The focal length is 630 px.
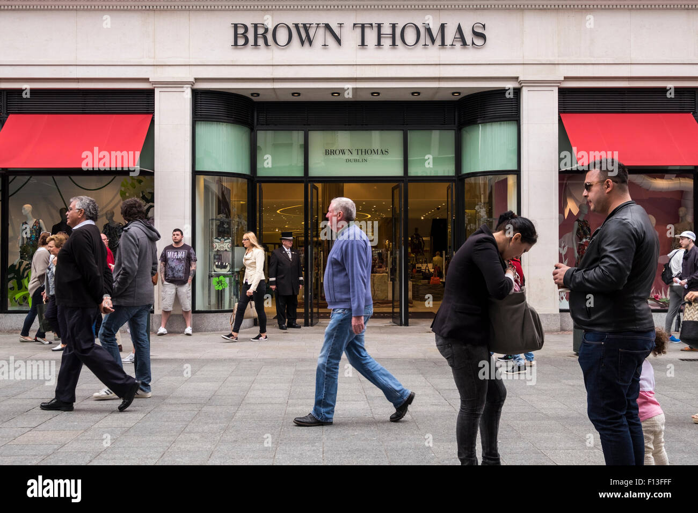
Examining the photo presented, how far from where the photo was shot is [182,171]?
1272 cm

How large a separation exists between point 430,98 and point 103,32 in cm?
693

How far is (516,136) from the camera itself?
514 inches

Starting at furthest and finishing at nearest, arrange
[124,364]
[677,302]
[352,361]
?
[677,302] → [124,364] → [352,361]

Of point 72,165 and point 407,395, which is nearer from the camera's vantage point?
point 407,395

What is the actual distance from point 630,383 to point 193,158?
1106cm

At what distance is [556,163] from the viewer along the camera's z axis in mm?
12812

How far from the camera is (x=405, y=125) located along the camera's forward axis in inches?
543

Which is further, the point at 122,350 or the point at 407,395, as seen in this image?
the point at 122,350

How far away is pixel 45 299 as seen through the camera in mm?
10523

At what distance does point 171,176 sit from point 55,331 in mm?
4121

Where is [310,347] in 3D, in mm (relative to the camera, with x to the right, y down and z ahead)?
(-663, 1550, 10664)

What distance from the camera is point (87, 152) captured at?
12211mm

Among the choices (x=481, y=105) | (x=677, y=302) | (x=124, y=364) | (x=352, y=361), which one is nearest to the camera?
(x=352, y=361)

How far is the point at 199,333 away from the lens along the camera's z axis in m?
12.6

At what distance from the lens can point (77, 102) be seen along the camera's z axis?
1295 centimetres

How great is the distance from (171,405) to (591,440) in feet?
12.8

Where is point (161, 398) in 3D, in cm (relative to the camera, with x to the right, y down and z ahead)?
(-198, 150, 662)

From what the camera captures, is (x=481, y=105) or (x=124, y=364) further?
(x=481, y=105)

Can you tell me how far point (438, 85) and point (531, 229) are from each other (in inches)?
386

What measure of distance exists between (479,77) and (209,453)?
34.1ft

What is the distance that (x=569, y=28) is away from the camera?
42.1 feet

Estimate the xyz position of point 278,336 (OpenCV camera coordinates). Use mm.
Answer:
(-1364, 1562, 12188)
